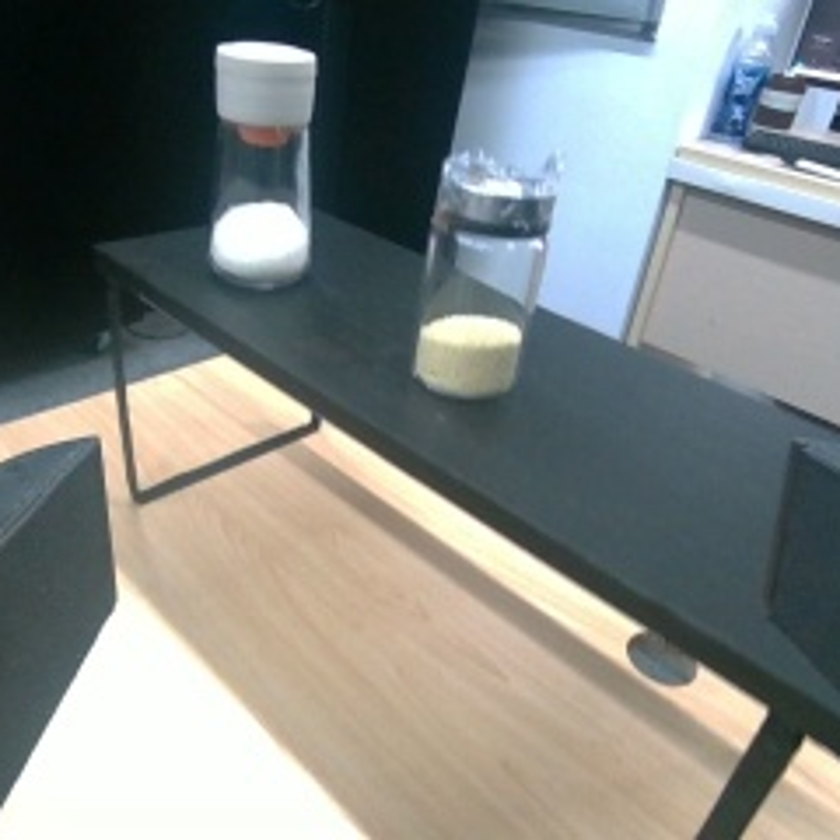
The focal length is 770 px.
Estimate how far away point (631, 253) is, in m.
1.715
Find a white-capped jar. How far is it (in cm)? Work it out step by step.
Location: (264, 166)
Endpoints: (218, 164), (309, 167)
Apparent size = √((309 − 218)² + (167 − 164)²) = 91 px
Physical size ≈ 5.7 cm
Distance = focal length × physical size ÷ apparent size = 770 × 5.7 ÷ 91 = 48.2 cm
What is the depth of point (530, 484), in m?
0.336
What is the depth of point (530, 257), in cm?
36.5
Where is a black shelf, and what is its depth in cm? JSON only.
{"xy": [607, 474], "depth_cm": 34.9}
